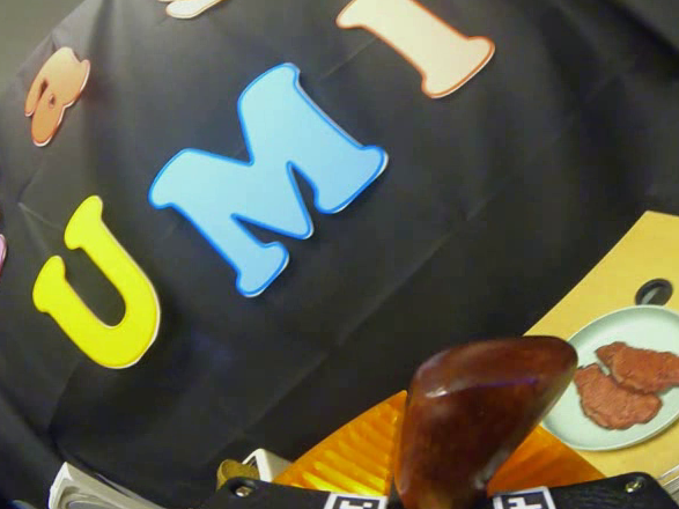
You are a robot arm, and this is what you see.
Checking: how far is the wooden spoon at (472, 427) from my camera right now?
55mm.
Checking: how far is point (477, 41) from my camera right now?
526mm.
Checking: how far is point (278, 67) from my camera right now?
587mm.
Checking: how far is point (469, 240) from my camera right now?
585mm.
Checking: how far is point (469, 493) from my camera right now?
63mm.
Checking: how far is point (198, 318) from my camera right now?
656mm.
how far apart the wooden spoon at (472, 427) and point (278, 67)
686mm.
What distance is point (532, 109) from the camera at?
528mm.
